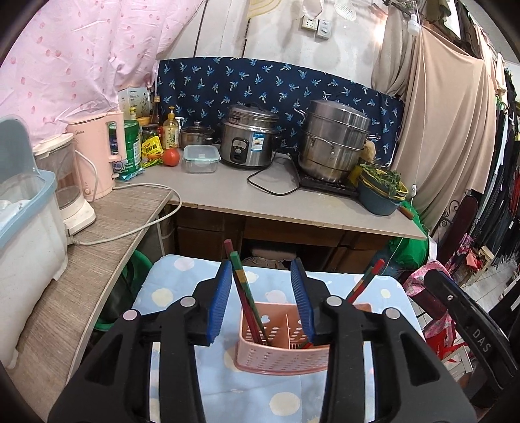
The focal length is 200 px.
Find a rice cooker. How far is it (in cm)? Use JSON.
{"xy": [248, 136], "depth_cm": 77.2}
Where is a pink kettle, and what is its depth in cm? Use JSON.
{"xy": [97, 156], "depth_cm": 41.3}
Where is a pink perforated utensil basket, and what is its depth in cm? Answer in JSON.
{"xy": [279, 355], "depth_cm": 19.6}
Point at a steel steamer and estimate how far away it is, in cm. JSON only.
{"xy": [334, 140], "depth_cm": 70.0}
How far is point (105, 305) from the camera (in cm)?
39.8
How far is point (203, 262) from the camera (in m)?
0.45
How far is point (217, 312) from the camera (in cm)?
8.1
